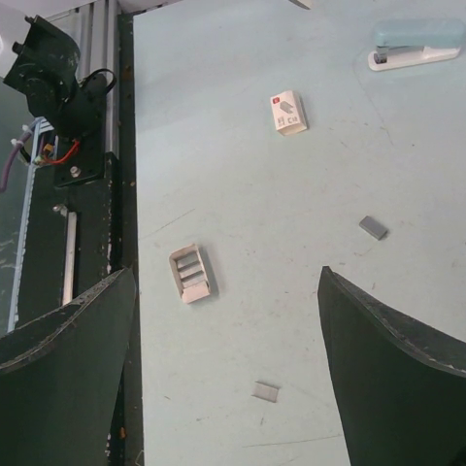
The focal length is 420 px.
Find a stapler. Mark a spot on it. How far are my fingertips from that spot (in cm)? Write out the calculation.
Where the fingertips would meet: pixel (225, 280), depth ≈ 14.9 cm
Stapler: pixel (413, 41), depth ≈ 48.3 cm
Ahead = object depth − fingertip depth = 48.3 − 14.9 = 33.4 cm
Right of the fingertips ≈ 21.5 cm
Down from the fingertips ≈ -24.0 cm
Distance = √(ahead² + right² + down²) = √(33.4² + 21.5² + (-24.0)²) = 46.4 cm
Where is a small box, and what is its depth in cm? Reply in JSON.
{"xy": [287, 107], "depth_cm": 51.0}
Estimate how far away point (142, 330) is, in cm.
44.1
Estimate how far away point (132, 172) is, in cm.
56.3
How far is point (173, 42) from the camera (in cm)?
65.0
